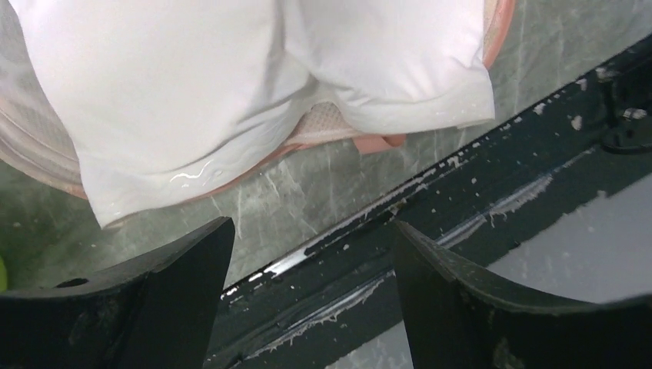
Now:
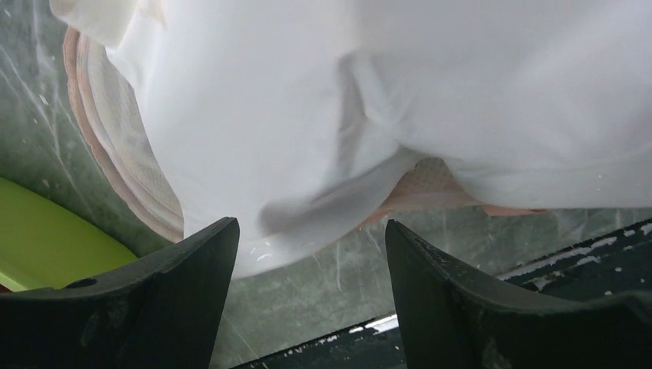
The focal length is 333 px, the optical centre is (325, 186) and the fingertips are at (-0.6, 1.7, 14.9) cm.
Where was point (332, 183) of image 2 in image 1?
[256, 107]
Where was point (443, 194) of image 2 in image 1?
[330, 133]
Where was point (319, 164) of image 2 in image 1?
[248, 88]
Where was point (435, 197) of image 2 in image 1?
[324, 135]
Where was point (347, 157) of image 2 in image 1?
[271, 82]
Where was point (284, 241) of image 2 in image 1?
[202, 171]
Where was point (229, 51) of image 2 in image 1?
out of view
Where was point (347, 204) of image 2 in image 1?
[261, 133]
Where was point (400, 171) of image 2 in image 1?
[301, 111]
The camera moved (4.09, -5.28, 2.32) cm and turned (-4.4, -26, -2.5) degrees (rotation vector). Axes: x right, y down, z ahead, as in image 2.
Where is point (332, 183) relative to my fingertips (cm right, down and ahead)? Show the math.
In image 1: (256, 107)
Lens distortion: small
With the camera's turn undone = (256, 107) rotated by (4.4, 26, 2.5) degrees = (414, 78)
Shift in y = 78 − 183 = -105 px
Pixels from centre = 78 − 186 = -108 px
Depth = (focal length × move down − pixels from centre × move ahead) / shift = (333 × (-5.28) − (-108) × 2.32) / (-105) = (-1758.24 − (-250.56)) / (-105) = -1507.68 / (-105) = 14.4 cm
Right of the camera = (x − centre x) × depth / focal length = (332 − 325) × 14.4 / 333 = 0.3 cm
Down from the camera = (y − centre y) × depth / focal length = (183 − 186) × 14.4 / 333 = -0.1 cm
From the fingertips = (right, down, depth) − fingertips = (0.3, -0.1, 14.4) − (-0.6, 1.7, 14.9) = (0.9, -1.8, -0.5) cm
If I closed now, would that point be between the fingertips? maybe
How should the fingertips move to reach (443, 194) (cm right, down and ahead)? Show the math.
In image 1: (330, 133)
Lens distortion: small
With the camera's turn undone = (330, 133) rotated by (4.4, 26, 2.5) degrees = (499, 102)
Shift in y = 102 − 194 = -92 px
Pixels from centre = 102 − 186 = -84 px
Depth = (focal length × move down − pixels from centre × move ahead) / shift = (333 × (-5.28) − (-84) × 2.32) / (-92) = (-1758.24 − (-194.88)) / (-92) = -1563.36 / (-92) = 17.0 cm
Right of the camera = (x − centre x) × depth / focal length = (443 − 325) × 17.0 / 333 = 6.0 cm
Down from the camera = (y − centre y) × depth / focal length = (194 − 186) × 17.0 / 333 = 0.4 cm
From the fingertips = (right, down, depth) − fingertips = (6.0, 0.4, 17.0) − (-0.6, 1.7, 14.9) = (6.6, -1.3, 2.1) cm
If I closed now, would that point be between the fingertips? no
